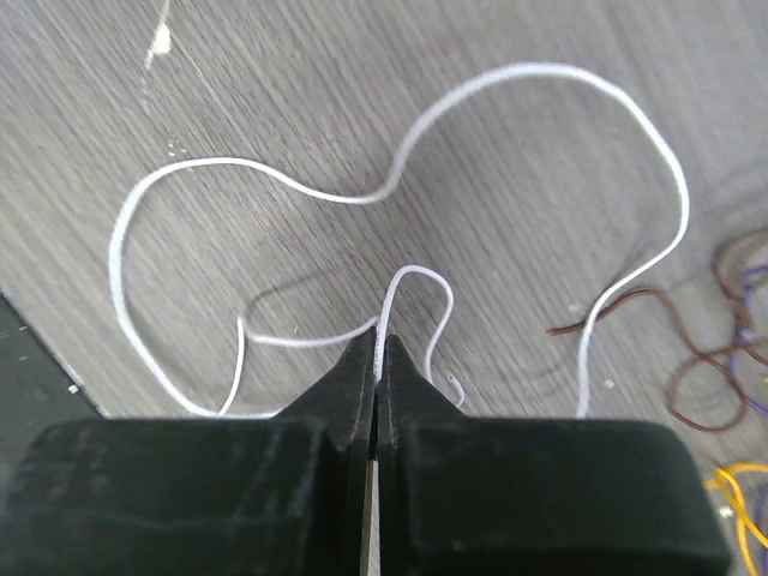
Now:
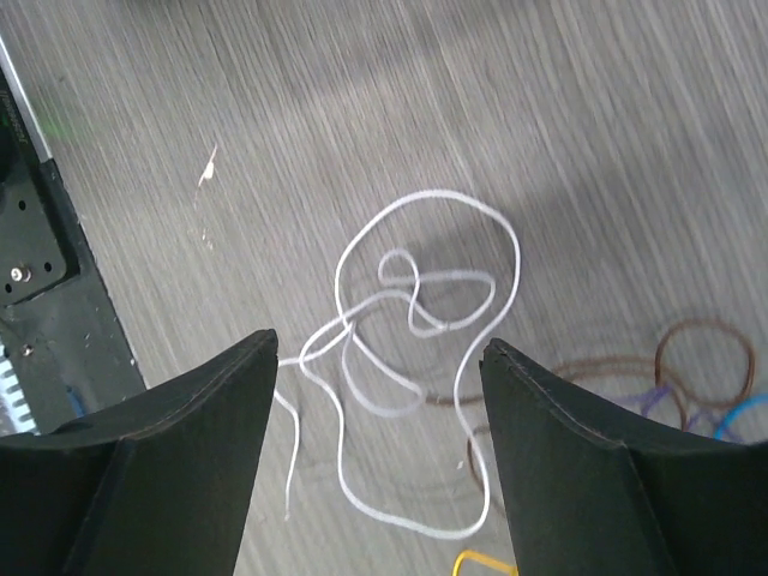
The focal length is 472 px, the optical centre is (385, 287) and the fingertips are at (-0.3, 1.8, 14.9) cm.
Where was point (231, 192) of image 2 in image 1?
[209, 71]
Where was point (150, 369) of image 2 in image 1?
[113, 394]
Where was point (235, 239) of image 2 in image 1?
[232, 148]
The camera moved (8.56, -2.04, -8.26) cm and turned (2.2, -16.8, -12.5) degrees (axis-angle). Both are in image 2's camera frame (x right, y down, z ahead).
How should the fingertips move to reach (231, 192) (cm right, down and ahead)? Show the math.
Match in image 1: (209, 71)
Lens distortion: small
With the camera's turn undone = (209, 71) rotated by (-2.2, 16.8, 12.5) degrees = (400, 86)
Parallax in x = 400 - 231 = 169 px
Pixels from centre = 400 - 385 = 15 px
Depth = (focal length · move right - pixels from centre · move ahead) / parallax = (472 · 8.56 - 15 · (-8.26)) / 169 = (4040.32 - (-123.9)) / 169 = 4164.22 / 169 = 24.6 cm
Right of the camera = (x - centre x) · depth / focal length = (231 - 385) · 24.6 / 472 = -8.0 cm
Down from the camera = (y - centre y) · depth / focal length = (192 - 287) · 24.6 / 472 = -5.0 cm
From the fingertips = (right, down, depth) - fingertips = (-8.0, -5.0, 24.6) - (-0.3, 1.8, 14.9) = (-7.7, -6.8, 9.7) cm
Between the fingers? no
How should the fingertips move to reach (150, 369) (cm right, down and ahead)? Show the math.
Match in image 1: (113, 394)
Lens distortion: small
With the camera's turn undone = (113, 394) rotated by (-2.2, 16.8, 12.5) degrees = (257, 359)
Parallax in x = 257 - 150 = 107 px
Pixels from centre = 257 - 385 = -128 px
Depth = (focal length · move right - pixels from centre · move ahead) / parallax = (472 · 8.56 - (-128) · (-8.26)) / 107 = (4040.32 - 1057.28) / 107 = 2983.04 / 107 = 27.9 cm
Right of the camera ≈ -14.1 cm
Down from the camera ≈ 4.9 cm
From the fingertips = (right, down, depth) - fingertips = (-14.1, 4.9, 27.9) - (-0.3, 1.8, 14.9) = (-13.8, 3.1, 13.0) cm
Between the fingers? no
